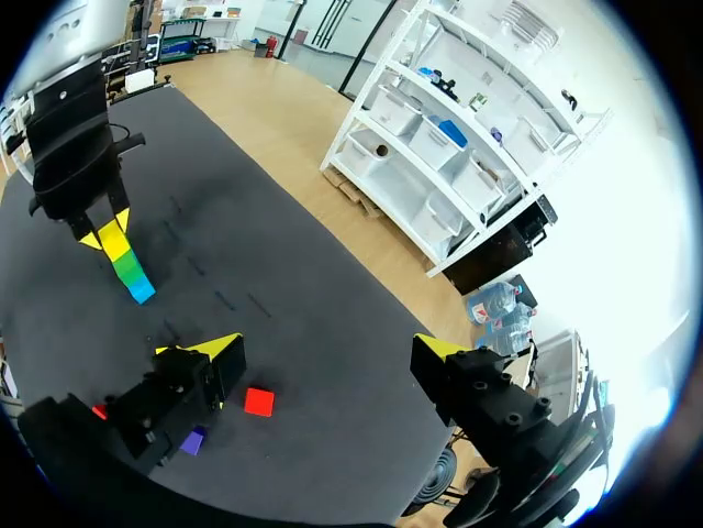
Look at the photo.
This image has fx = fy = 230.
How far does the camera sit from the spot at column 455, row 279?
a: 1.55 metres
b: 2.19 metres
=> a
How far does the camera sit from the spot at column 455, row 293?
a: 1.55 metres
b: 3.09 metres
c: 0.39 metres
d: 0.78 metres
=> a
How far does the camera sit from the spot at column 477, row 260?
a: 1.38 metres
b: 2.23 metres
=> a
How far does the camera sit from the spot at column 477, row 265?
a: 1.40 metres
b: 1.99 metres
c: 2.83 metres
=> a
